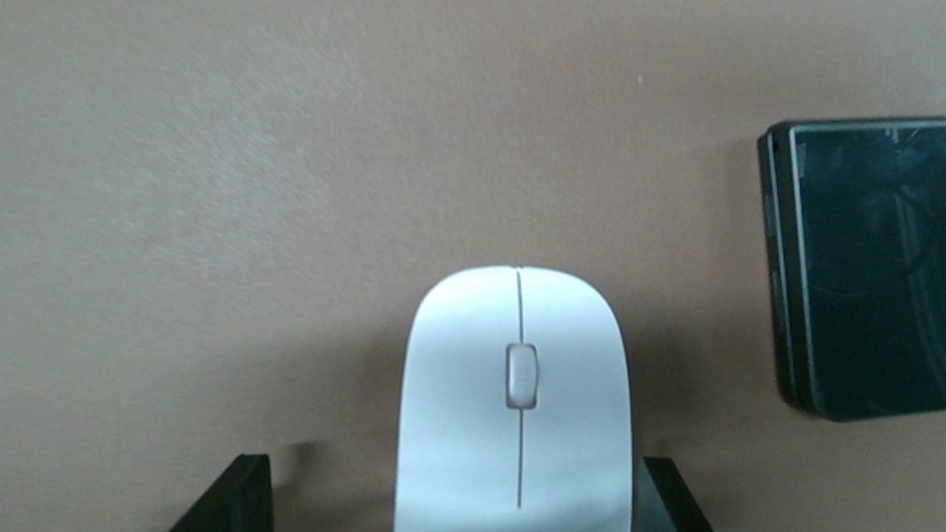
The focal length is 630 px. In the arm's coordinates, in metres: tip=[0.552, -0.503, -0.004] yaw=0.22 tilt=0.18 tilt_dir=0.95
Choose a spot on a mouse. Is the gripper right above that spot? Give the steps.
Mouse: pixel (518, 462)
Spot straight below the gripper: (456, 472)
Gap right in the picture ≈ 0.013 m
Gap up in the picture ≈ 0.009 m
Picture right, in the arm's axes = (cos(yaw), sin(yaw)) = (cos(0.22), sin(0.22)) = (0.976, 0.218)
Picture up, in the arm's axes = (-sin(yaw), cos(yaw)) = (-0.218, 0.976)
Move = gap right × picture right + gap up × picture up = 0.013 × (0.976, 0.218) + 0.009 × (-0.218, 0.976) = (0.011, 0.012) m
Goal = tip + move = (0.552, -0.503) + (0.011, 0.012) = (0.563, -0.491) m
Distance to move = √(0.011² + 0.012²) = 0.016 m
Lined up (within 0.02 m)? 0.016 < 0.02, so yes
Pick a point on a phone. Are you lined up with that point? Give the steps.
Phone: pixel (888, 266)
Spot straight below the gripper: (456, 472)
Gap right in the picture ≈ 0.115 m
Gap up in the picture ≈ 0.052 m
Picture right, in the arm's axes = (cos(yaw), sin(yaw)) = (cos(0.22), sin(0.22)) = (0.976, 0.218)
Picture up, in the arm's axes = (-sin(yaw), cos(yaw)) = (-0.218, 0.976)
Move = gap right × picture right + gap up × picture up = 0.115 × (0.976, 0.218) + 0.052 × (-0.218, 0.976) = (0.101, 0.076) m
Goal = tip + move = (0.552, -0.503) + (0.101, 0.076) = (0.653, -0.427) m
Distance to move = √(0.101² + 0.076²) = 0.126 m
Lined up (within 0.02 m)? 0.126 ≥ 0.02, so no
